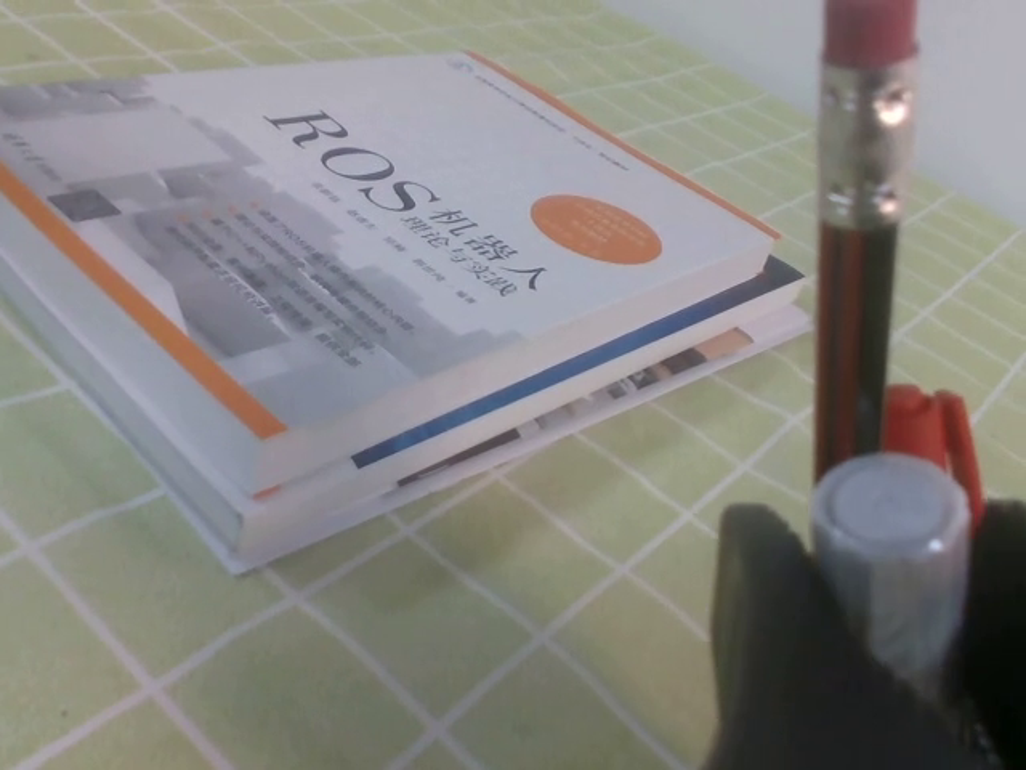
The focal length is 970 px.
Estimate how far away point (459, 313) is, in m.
0.294
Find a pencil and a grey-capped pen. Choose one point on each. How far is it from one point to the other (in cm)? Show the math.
Pencil: at (861, 241), depth ≈ 9.1 cm
Grey-capped pen: at (893, 538), depth ≈ 9.2 cm
Difference in the image plane ≈ 2.8 cm
Depth difference = 9.2 - 9.1 = 0.1 cm
Straight-line distance = √(difference in the image plane² + depth difference²) = √(2.8² + 0.1²) = 2.8 cm
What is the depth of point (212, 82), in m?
0.376
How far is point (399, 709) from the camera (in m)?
0.222
